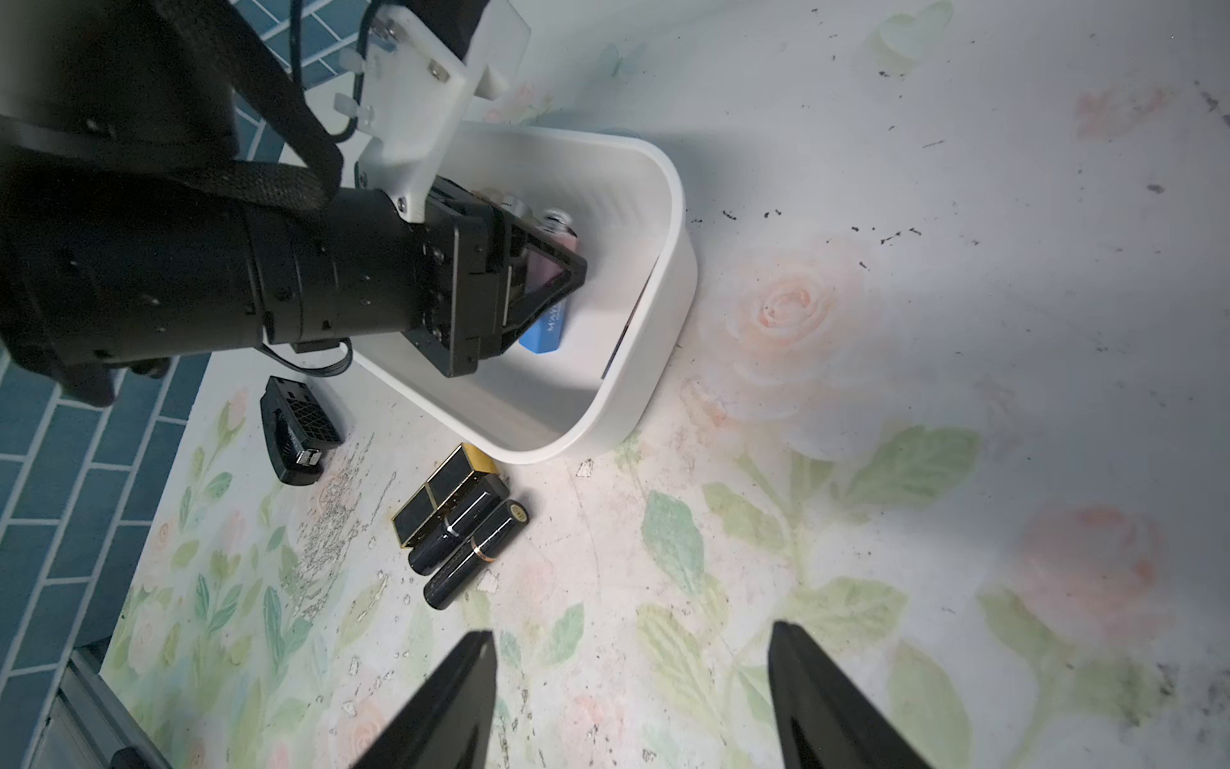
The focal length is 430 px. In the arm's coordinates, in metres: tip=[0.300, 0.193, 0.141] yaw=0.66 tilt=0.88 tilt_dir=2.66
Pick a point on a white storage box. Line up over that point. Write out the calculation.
White storage box: at (667, 267)
Where the gripper would land: (745, 594)
Gap right in the image ~ -0.011 m
Gap up in the image ~ 0.133 m
Image right, in the arm's axes = (cos(yaw), sin(yaw)) = (cos(0.66), sin(0.66)) = (0.790, 0.613)
Image up, in the arm's axes = (-sin(yaw), cos(yaw)) = (-0.613, 0.790)
Move = gap right * image right + gap up * image up = -0.011 * (0.790, 0.613) + 0.133 * (-0.613, 0.790) = (-0.090, 0.098) m
New position = tip + move = (0.300, 0.193) + (-0.090, 0.098) = (0.210, 0.291) m
Length of the move = sqrt((-0.090)**2 + 0.098**2) = 0.133 m
Already lined up (within 0.02 m)? 0.133 >= 0.02, so no
